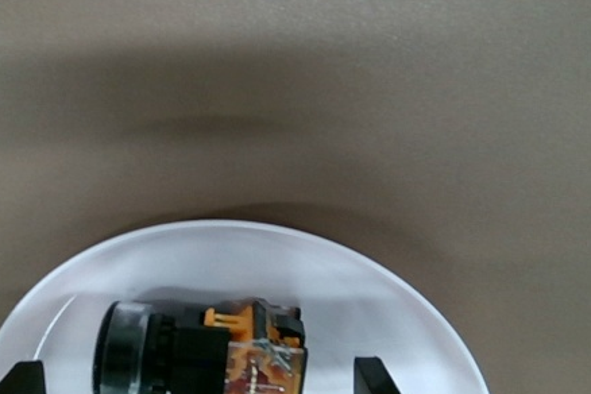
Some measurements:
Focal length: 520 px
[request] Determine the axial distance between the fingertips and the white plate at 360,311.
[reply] 1.9 cm
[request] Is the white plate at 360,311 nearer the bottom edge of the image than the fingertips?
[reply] no
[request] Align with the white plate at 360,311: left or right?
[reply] right
